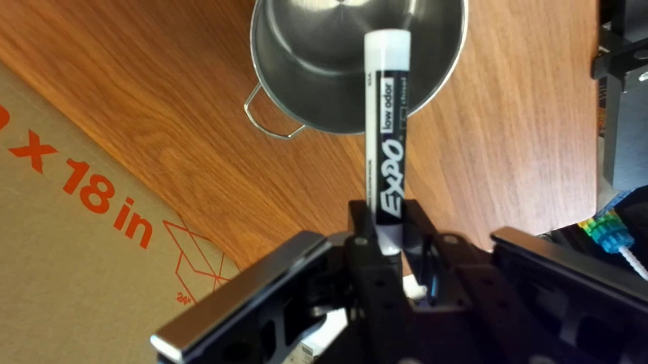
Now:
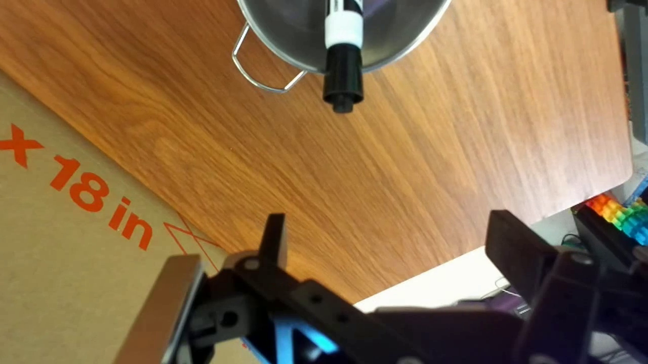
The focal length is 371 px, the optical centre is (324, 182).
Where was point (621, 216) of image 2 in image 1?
[593, 224]
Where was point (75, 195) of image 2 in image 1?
[84, 198]
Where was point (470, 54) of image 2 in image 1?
[461, 102]
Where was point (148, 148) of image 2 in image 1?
[154, 155]
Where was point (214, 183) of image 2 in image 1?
[213, 190]
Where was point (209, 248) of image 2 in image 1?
[202, 243]
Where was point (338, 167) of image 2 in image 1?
[329, 185]
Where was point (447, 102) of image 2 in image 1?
[436, 140]
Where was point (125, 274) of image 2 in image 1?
[127, 273]
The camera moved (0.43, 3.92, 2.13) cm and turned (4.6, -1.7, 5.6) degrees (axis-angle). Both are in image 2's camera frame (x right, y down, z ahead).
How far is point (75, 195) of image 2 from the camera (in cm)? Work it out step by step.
Match in image 1: (84, 198)
Lens distortion: small
With the camera's turn undone = (84, 198) rotated by (-4.6, 1.7, -5.6) degrees = (101, 250)
Parallax in y = 250 - 195 = 55 px
Pixels from centre = 250 - 182 = 68 px
Depth = (focal length * move down - pixels from centre * move ahead) / parallax = (371 * 3.92 - 68 * 2.13) / 55 = (1454.32 - 144.84) / 55 = 1309.48 / 55 = 23.8 cm
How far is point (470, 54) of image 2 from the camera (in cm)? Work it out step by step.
Match in image 1: (461, 102)
Lens distortion: small
With the camera's turn undone = (461, 102) rotated by (-4.6, 1.7, -5.6) degrees = (464, 119)
Parallax in y = 119 - 54 = 65 px
Pixels from centre = 119 - 182 = -63 px
Depth = (focal length * move down - pixels from centre * move ahead) / parallax = (371 * 3.92 - (-63) * 2.13) / 65 = (1454.32 - (-134.19)) / 65 = 1588.51 / 65 = 24.4 cm
